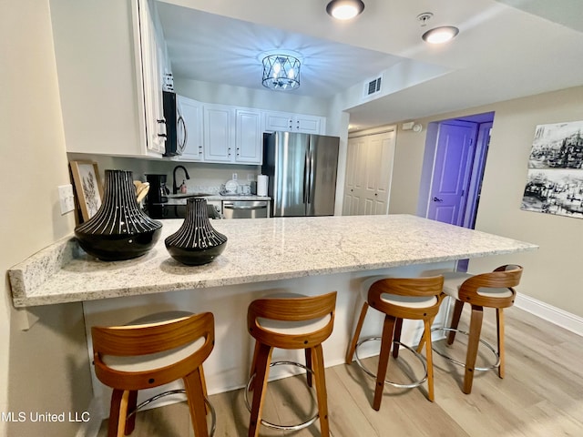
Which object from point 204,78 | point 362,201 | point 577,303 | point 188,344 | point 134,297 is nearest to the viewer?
point 188,344

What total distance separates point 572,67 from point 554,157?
0.89 m

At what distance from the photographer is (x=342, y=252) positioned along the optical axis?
136 cm

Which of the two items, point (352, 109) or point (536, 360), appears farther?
point (352, 109)

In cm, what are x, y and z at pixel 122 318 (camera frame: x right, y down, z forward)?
(-84, 50, 130)

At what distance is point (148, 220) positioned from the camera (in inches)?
44.7

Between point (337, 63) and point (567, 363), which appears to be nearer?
point (567, 363)

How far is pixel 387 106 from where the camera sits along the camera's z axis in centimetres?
354

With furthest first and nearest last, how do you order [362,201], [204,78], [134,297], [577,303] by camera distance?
[362,201], [204,78], [577,303], [134,297]

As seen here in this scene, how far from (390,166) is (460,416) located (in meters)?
3.86

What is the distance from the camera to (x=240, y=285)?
1.47 metres

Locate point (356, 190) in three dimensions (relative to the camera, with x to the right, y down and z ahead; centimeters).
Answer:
(141, -60, 570)

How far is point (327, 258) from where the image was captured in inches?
49.9

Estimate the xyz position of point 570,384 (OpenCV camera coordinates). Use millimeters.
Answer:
(1902, 1133, 1788)

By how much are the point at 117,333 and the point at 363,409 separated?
4.53 feet

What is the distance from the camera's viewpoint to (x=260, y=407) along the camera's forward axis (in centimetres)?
117

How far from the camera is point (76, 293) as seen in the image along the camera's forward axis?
0.85 m

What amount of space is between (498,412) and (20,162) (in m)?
2.54

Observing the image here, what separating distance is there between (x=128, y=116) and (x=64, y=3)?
458 mm

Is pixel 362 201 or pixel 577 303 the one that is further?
pixel 362 201

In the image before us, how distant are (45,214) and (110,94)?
2.01 feet

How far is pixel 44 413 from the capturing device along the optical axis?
935 millimetres

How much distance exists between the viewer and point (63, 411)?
41.9 inches
